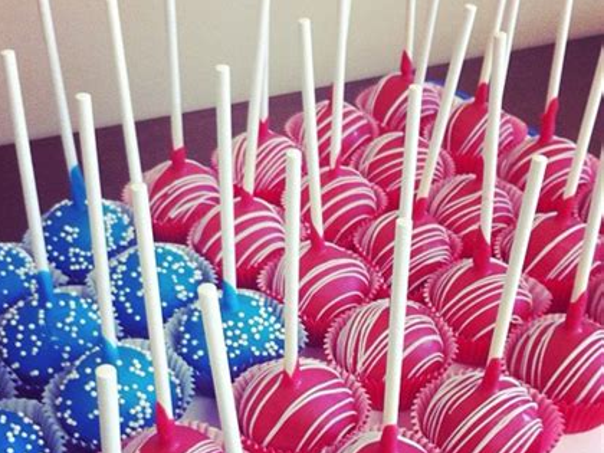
Tell me the width of the blue cake pop @ (171,284) in the real world.
[A] 0.080 meters
[B] 0.038 meters
B
Across, is the blue candy coating @ (130,396) bigger than 0.07 meters?
[A] Yes
[B] No
B
Which one is farther, camera-wise: the blue cake pop @ (171,284) or the cake pop @ (167,449)?
[A] the cake pop
[B] the blue cake pop
B
Hey, how wide's the white lollipop stick @ (97,222)? Answer in m.
0.004 meters
